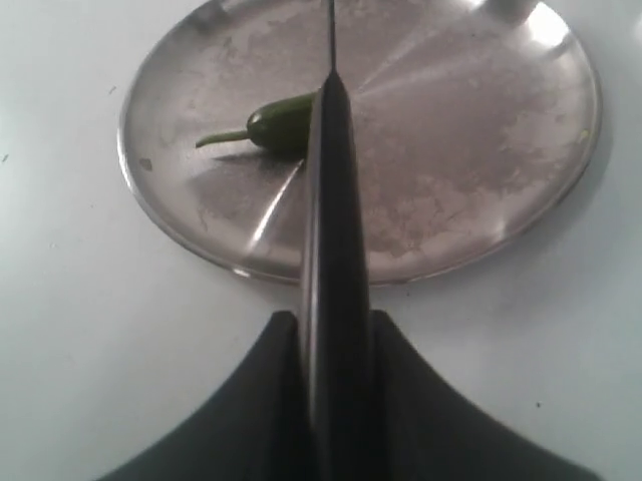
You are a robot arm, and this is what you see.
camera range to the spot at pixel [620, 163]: 24.9 centimeters
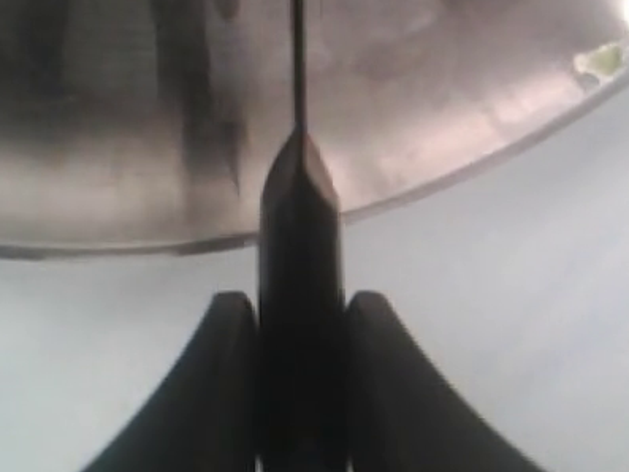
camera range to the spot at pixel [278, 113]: 15.8 centimeters
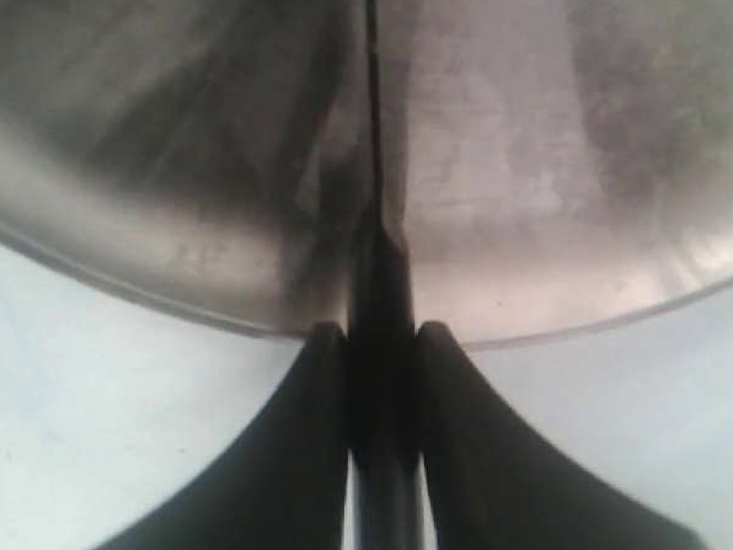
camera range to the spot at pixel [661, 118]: 13.9 centimeters
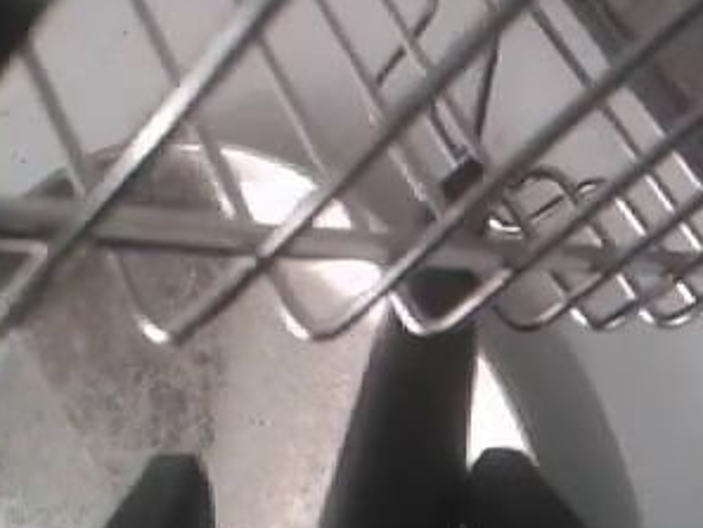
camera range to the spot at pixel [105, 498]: 35.9 centimeters
